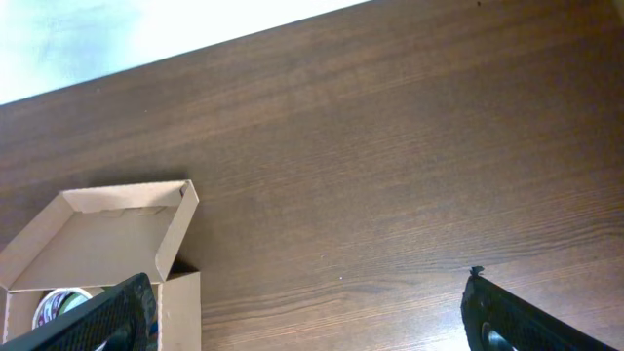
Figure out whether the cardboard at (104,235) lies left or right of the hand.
left
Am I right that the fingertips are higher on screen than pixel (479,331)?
yes
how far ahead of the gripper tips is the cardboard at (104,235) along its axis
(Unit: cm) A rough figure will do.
27 centimetres
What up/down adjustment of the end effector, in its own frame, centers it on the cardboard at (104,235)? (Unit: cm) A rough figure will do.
down 18 centimetres
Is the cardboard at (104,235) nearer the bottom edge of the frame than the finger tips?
no
